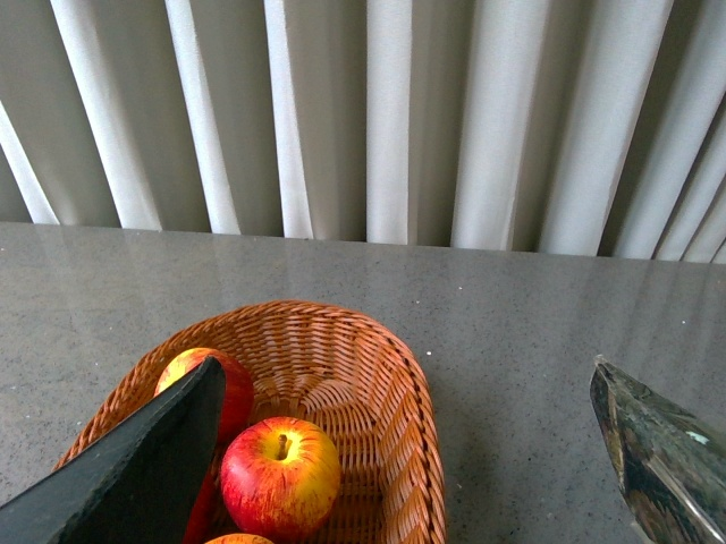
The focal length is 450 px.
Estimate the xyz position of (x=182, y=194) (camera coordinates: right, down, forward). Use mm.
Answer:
(-287, -135, 723)

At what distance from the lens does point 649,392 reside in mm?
84

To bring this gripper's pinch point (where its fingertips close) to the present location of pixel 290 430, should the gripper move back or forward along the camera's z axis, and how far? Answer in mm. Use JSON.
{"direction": "forward", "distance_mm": 184}

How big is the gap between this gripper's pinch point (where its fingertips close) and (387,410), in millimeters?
272

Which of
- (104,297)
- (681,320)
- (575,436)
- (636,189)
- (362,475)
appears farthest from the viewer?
(636,189)

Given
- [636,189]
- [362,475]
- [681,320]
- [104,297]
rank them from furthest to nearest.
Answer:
1. [636,189]
2. [104,297]
3. [681,320]
4. [362,475]

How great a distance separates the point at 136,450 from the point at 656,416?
0.086 meters

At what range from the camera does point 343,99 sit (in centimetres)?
60.4

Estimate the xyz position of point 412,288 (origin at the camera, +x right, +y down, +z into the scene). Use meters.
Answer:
(0.065, 0.012, 0.585)

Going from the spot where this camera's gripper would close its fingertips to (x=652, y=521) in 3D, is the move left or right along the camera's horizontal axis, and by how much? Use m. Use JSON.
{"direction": "right", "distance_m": 0.042}

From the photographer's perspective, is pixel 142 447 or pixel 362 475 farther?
pixel 362 475

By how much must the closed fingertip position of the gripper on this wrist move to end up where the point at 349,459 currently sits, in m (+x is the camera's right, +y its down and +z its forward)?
(-0.018, 0.115, 0.239)

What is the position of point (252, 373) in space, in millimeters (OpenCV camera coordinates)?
(-100, 87, 414)

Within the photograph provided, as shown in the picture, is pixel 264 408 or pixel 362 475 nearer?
pixel 362 475

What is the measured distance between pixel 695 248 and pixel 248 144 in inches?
25.72

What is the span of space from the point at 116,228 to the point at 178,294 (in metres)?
0.267

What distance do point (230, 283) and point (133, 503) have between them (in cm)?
54.9

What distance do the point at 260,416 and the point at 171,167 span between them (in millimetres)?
475

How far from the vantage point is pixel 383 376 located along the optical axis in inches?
14.69

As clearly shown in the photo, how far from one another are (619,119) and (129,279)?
26.04 inches

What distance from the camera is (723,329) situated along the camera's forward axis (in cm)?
51.3

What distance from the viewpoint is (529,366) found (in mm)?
458

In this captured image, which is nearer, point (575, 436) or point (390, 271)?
point (575, 436)

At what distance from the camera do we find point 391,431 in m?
0.341

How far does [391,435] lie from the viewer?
33.8 centimetres

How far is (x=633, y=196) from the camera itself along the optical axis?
62.8 centimetres

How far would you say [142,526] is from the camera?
71mm
